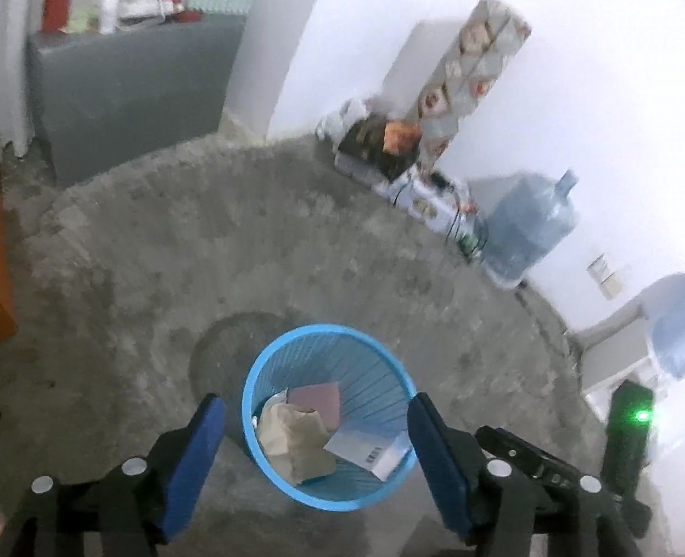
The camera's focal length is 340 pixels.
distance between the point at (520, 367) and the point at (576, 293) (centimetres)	53.4
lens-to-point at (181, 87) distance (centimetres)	73.5
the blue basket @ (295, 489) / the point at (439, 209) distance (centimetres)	98.1
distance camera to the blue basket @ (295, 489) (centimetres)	32.1
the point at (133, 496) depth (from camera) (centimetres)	5.6
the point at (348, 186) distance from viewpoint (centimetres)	108.6
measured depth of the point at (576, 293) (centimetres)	118.3
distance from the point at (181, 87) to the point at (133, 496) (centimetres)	96.8
